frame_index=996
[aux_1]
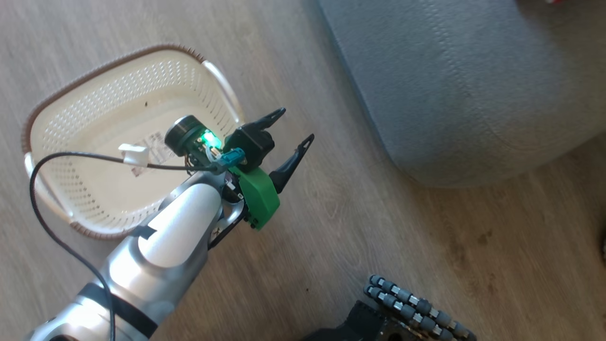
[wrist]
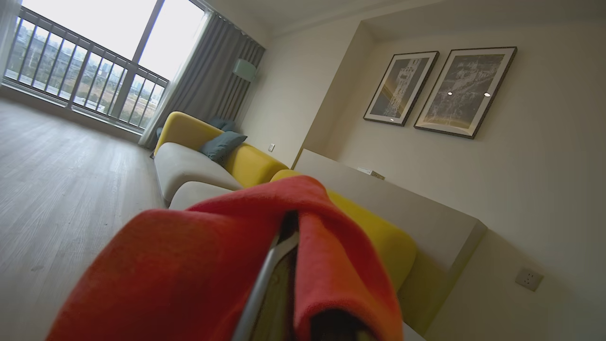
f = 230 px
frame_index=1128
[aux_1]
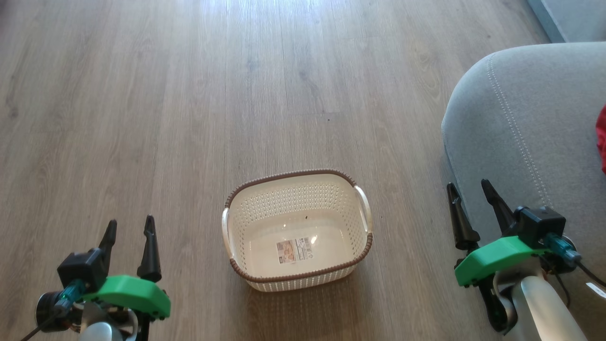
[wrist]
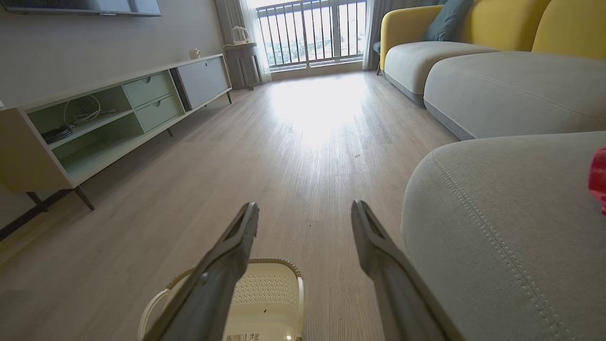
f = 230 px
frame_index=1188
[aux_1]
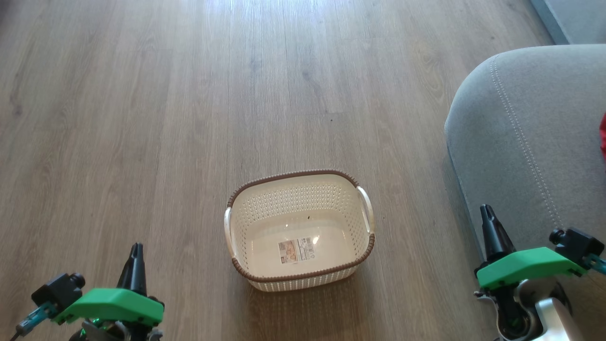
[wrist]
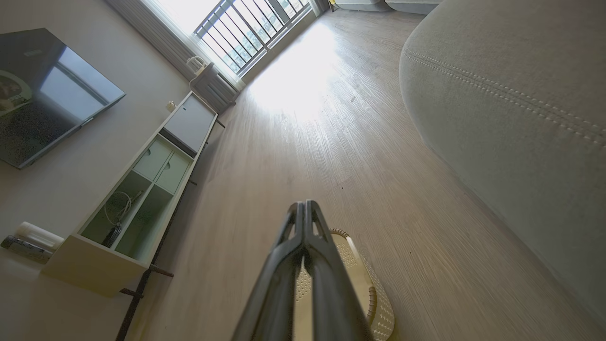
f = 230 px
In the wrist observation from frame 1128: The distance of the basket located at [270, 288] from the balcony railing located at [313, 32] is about 350 cm.
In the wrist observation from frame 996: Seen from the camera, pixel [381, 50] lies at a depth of 208 cm.
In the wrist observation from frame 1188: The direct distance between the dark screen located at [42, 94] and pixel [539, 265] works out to 238 cm.
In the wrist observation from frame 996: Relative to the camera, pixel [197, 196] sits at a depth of 122 cm.
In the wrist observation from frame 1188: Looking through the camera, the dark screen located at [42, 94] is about 141 cm away.
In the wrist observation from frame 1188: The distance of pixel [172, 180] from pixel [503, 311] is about 172 cm.
